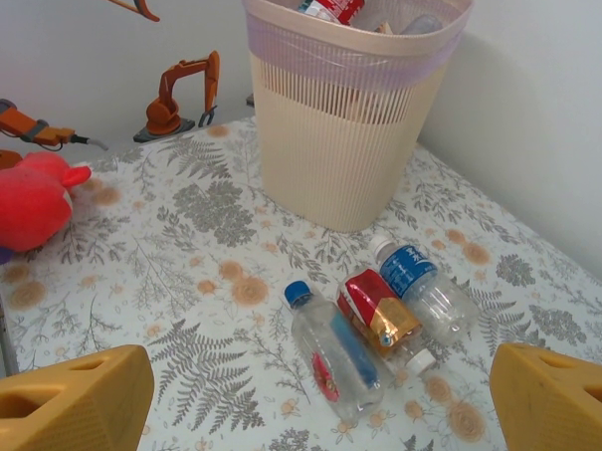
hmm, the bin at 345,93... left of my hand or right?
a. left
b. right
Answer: b
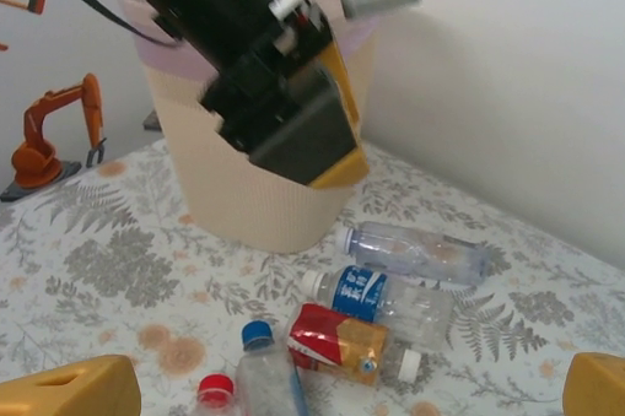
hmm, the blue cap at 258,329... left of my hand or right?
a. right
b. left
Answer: b
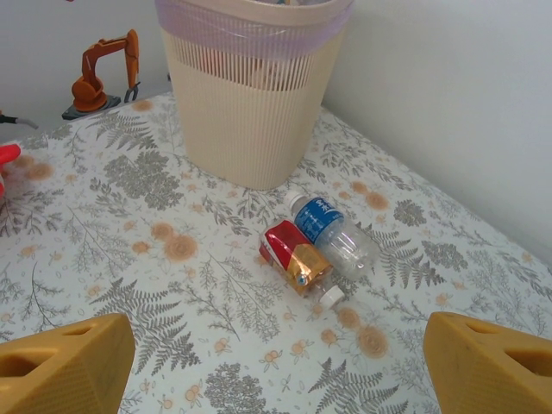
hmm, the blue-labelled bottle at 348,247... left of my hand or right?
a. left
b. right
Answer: b
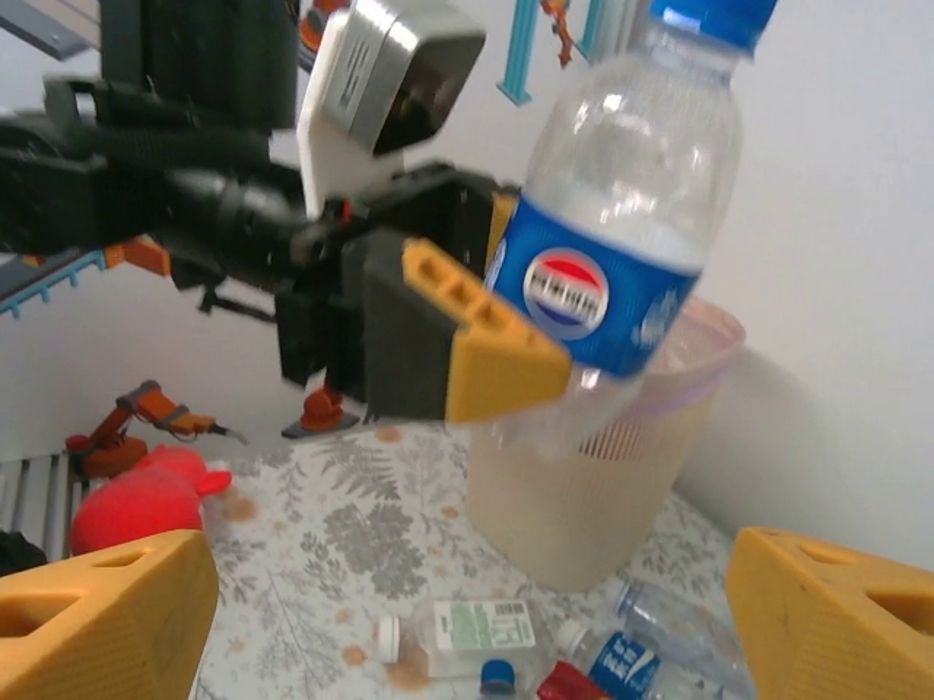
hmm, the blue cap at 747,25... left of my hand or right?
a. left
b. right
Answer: b
